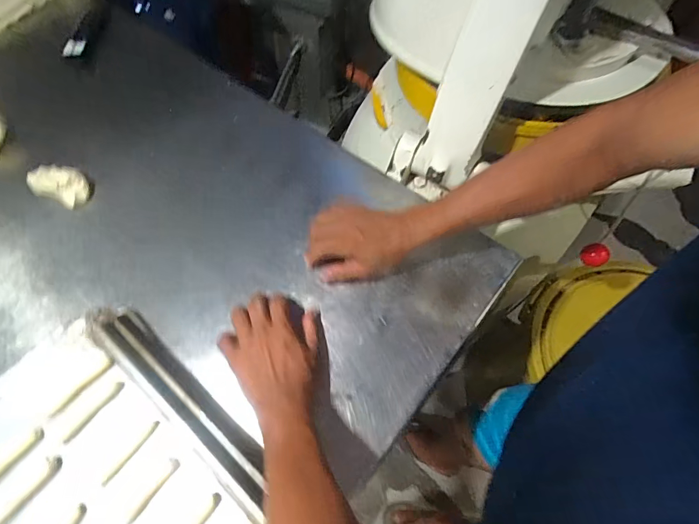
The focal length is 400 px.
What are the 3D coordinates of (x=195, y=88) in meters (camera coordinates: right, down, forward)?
(-0.283, -0.318, 0.717)

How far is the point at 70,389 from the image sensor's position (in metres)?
0.393

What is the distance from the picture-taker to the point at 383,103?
2.371ft

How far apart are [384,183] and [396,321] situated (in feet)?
0.749

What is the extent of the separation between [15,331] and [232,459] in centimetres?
36.2

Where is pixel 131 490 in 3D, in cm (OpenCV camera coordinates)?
(-20.1, 21.0, 35.5)

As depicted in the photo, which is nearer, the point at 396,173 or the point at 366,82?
the point at 396,173

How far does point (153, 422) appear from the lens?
1.247 feet

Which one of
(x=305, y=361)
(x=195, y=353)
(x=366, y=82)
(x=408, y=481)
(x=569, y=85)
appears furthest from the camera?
(x=366, y=82)

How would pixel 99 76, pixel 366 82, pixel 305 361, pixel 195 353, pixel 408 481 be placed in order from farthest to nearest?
1. pixel 366 82
2. pixel 408 481
3. pixel 99 76
4. pixel 195 353
5. pixel 305 361

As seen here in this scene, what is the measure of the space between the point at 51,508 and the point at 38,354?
0.498ft

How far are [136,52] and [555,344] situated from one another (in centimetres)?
92.8

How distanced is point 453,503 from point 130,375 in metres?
1.002

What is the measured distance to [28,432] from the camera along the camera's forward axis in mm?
374

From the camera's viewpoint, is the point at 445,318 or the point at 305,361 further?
the point at 445,318

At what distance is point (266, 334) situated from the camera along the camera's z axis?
1.458ft

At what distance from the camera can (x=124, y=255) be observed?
550 millimetres

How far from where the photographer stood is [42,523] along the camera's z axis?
0.338 m

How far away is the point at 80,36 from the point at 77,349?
23.28 inches

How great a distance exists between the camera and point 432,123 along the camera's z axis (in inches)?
21.69

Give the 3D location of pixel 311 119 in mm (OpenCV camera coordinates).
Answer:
(-149, -541, 1528)

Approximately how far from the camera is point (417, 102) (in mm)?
629

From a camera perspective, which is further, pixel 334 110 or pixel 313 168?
pixel 334 110
